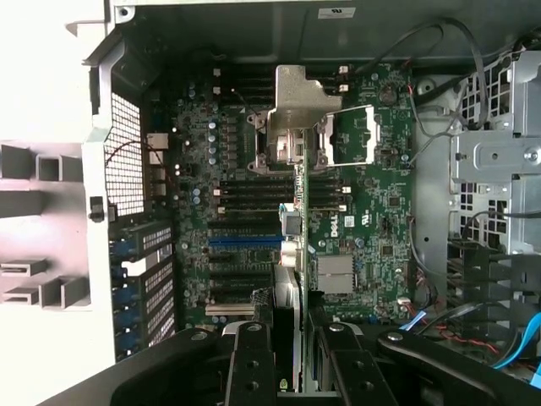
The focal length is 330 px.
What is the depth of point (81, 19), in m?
0.242
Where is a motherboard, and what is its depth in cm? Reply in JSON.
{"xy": [235, 177], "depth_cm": 39.6}
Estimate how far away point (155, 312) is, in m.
0.332
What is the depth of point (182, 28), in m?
0.303
